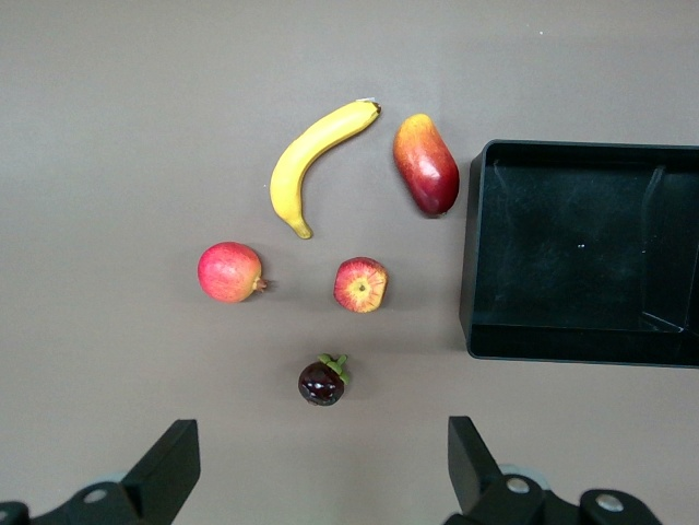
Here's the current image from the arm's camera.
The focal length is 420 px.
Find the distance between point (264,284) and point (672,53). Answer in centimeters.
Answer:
57 cm
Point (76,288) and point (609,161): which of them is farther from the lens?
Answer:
point (76,288)
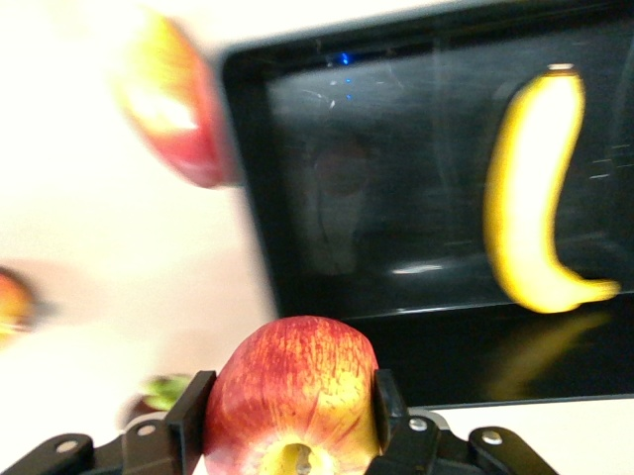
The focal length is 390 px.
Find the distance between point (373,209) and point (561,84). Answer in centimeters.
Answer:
15 cm
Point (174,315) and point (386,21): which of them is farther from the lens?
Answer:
point (174,315)
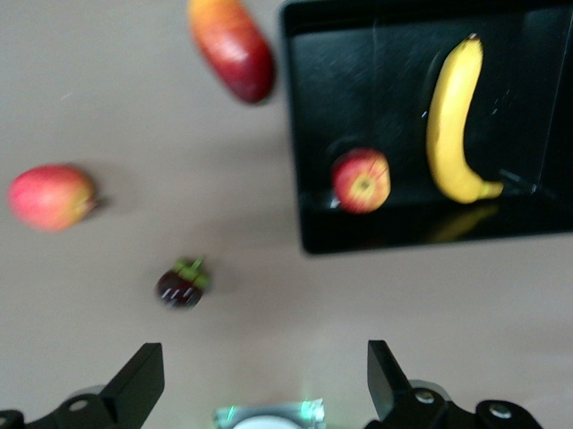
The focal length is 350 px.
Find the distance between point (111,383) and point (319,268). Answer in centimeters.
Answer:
39 cm
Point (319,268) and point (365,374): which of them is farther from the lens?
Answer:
point (365,374)
